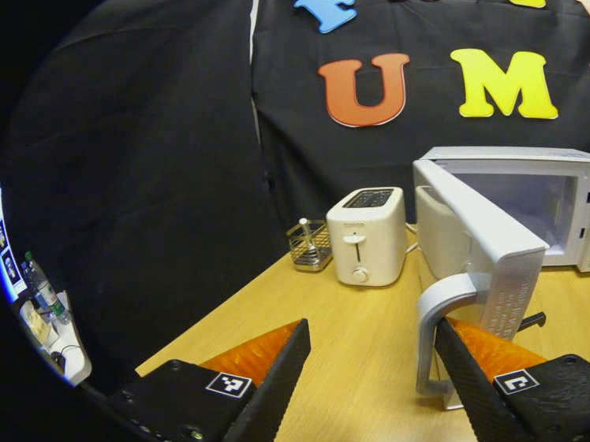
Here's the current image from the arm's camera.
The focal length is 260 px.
Prompt: Nearer to camera: the spot at pixel (323, 338), or the wooden table at (356, 394)?
Response: It's the wooden table at (356, 394).

Prompt: From the viewpoint of this shot, is the white toaster at (367, 236) under 61 cm away?
Response: Yes

Prompt: Which one is more in the foreground, the white microwave at (587, 200) or the spot at pixel (335, 108)?
Response: Looks like the white microwave at (587, 200).

